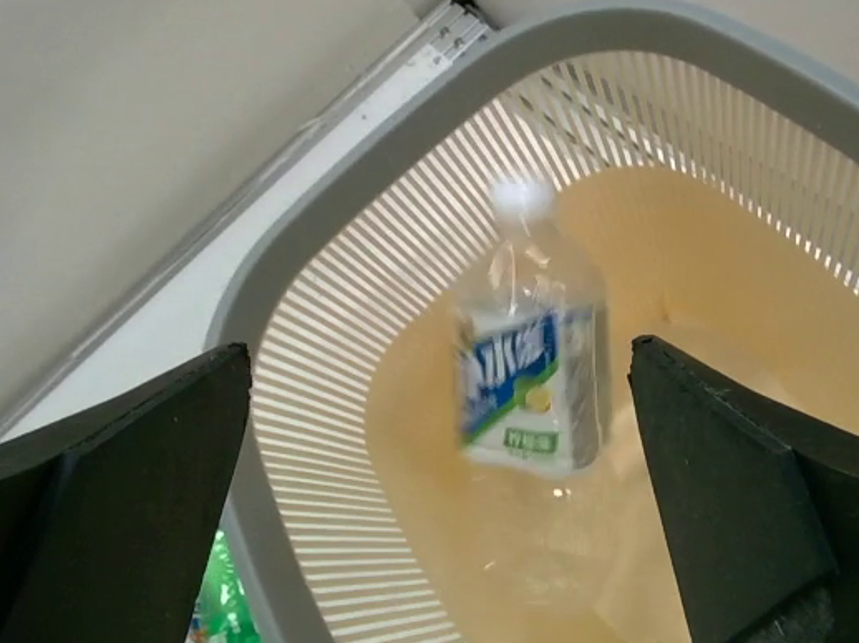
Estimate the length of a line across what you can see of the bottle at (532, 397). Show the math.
Physical size ≈ 23.0 cm
Edges: (523, 180), (542, 606)
Size in the image = √((542 - 523)² + (606 - 180)²) = 426 px
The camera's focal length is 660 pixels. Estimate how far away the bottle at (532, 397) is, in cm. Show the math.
Distance = focal length × physical size / size in the image = 660 × 23.0 / 426 = 35.6 cm
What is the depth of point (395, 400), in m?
0.353
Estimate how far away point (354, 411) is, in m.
0.327
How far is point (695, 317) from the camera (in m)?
0.399
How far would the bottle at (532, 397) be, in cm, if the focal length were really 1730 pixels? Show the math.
Distance = focal length × physical size / size in the image = 1730 × 23.0 / 426 = 93.4 cm
